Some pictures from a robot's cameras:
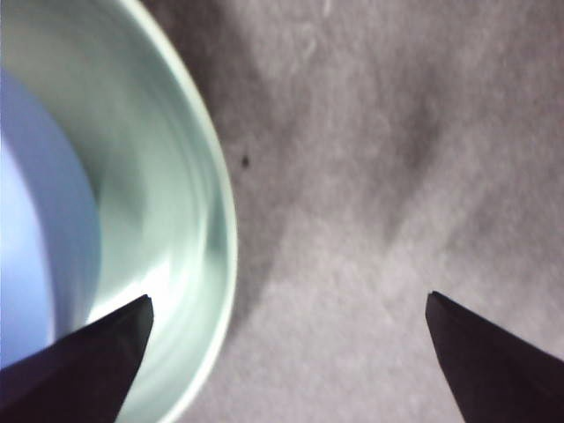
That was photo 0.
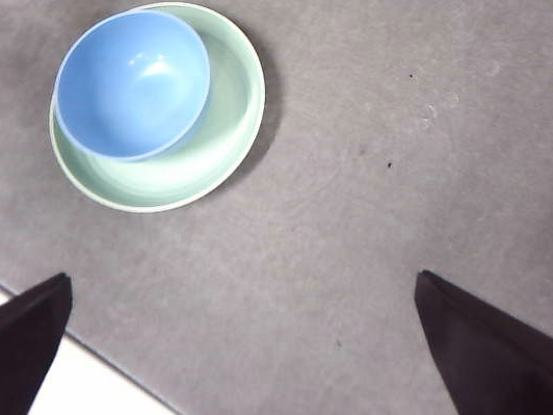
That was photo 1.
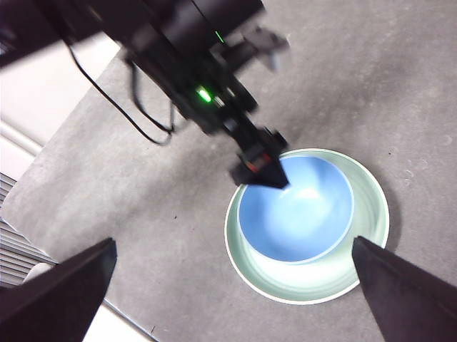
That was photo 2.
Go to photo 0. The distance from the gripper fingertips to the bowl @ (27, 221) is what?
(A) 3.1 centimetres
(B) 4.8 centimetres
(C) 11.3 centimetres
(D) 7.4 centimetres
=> (D)
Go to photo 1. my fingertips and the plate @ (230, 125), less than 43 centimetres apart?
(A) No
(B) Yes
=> (B)
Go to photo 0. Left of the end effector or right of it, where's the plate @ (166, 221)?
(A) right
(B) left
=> (B)
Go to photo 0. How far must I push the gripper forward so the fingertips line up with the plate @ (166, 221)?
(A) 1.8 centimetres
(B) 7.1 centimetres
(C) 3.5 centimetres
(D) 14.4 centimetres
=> (C)
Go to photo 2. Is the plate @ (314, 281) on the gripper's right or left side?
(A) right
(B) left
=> (A)
